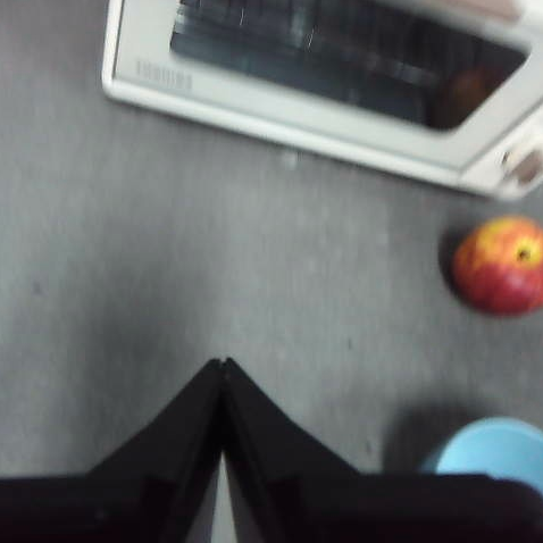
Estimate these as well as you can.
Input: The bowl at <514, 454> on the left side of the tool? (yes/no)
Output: no
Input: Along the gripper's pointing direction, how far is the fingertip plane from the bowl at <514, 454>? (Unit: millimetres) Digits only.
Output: 159
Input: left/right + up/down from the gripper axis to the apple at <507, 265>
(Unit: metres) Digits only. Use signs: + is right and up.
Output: (+0.211, -0.060)
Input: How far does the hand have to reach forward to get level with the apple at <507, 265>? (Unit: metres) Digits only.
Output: 0.257
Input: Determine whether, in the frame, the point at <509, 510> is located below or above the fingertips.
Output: below
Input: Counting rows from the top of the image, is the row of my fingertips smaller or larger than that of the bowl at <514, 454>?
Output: smaller
